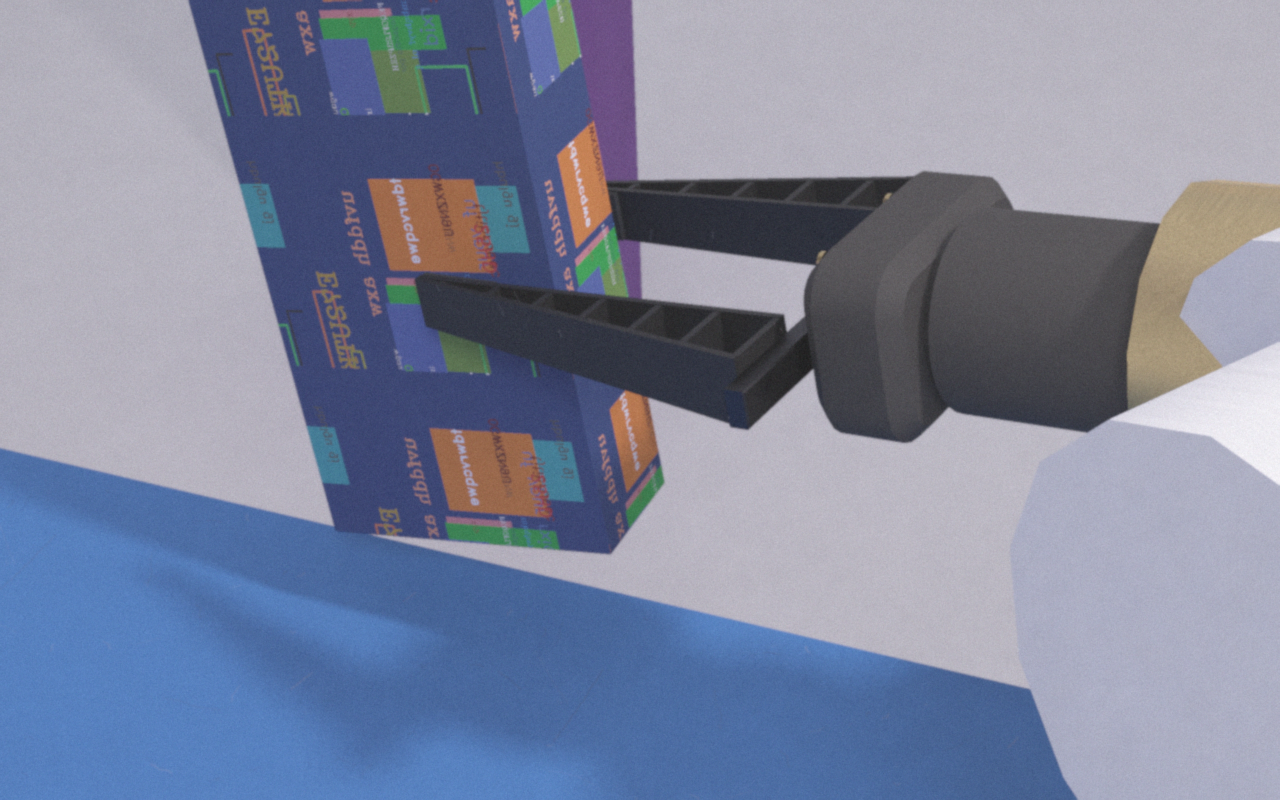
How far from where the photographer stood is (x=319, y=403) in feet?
2.209

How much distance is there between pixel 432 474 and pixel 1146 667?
0.350 m

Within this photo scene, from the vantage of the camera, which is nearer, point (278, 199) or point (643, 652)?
point (278, 199)

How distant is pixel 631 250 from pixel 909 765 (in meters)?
1.649

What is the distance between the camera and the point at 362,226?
2.078 ft

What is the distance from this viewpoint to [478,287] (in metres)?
0.604

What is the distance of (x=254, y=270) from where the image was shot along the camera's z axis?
243.5 centimetres

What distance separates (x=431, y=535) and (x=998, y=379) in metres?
0.215

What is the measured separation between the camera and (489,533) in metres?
0.672

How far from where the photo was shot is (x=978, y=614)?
6.447ft

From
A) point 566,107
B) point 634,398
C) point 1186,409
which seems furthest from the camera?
point 634,398

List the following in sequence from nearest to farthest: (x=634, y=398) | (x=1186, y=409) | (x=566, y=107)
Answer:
(x=1186, y=409) < (x=566, y=107) < (x=634, y=398)

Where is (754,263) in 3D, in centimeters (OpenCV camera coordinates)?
(12.1, -14.5, 241.9)

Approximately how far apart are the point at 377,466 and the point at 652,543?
4.541ft

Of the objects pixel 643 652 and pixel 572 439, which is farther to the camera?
pixel 643 652

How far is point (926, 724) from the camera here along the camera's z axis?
2.192 feet

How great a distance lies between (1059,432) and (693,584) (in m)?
0.408

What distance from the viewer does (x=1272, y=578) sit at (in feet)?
1.034

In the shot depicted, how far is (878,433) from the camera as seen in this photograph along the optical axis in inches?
21.61

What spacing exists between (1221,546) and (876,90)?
243.1 cm

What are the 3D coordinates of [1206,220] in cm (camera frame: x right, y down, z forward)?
(12.3, -3.9, 49.7)

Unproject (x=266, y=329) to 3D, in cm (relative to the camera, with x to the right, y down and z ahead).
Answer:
(-38.4, -7.2, 234.5)

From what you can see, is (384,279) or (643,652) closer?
(384,279)
